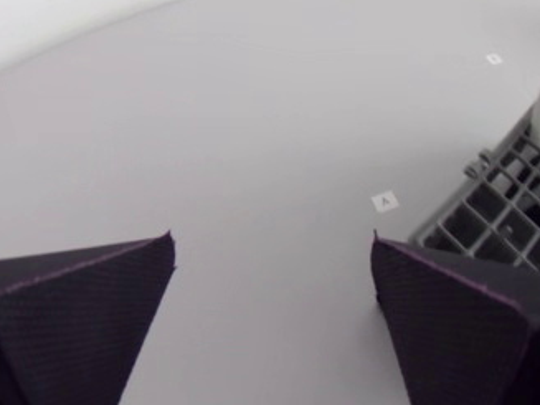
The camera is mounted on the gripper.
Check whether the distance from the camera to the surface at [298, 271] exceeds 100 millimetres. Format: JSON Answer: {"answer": true}
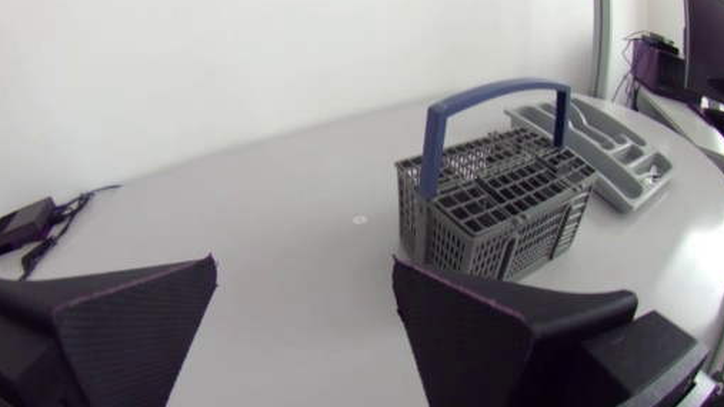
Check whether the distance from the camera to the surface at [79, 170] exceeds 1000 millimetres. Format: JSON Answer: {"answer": false}
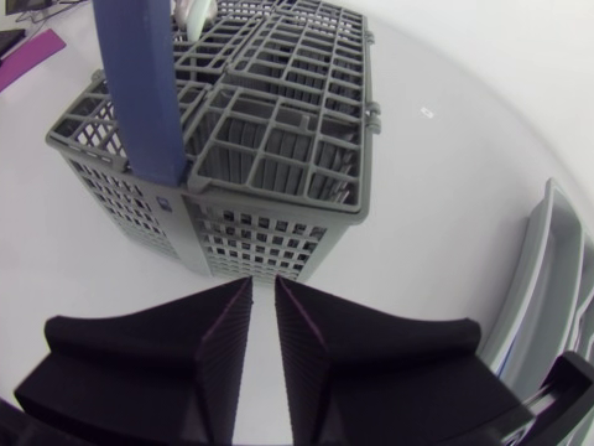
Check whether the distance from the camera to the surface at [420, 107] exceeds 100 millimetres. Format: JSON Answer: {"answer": true}
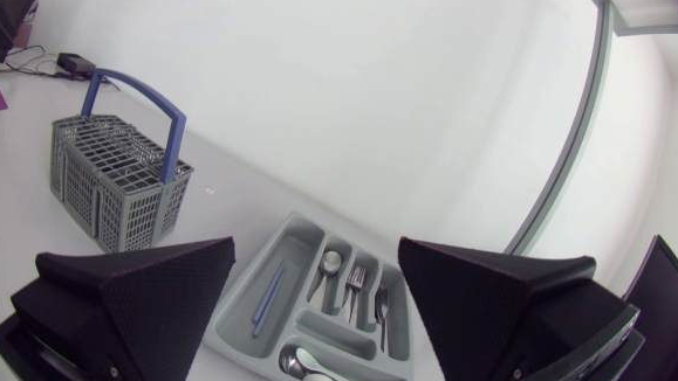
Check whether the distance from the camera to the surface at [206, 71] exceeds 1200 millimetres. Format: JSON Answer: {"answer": false}
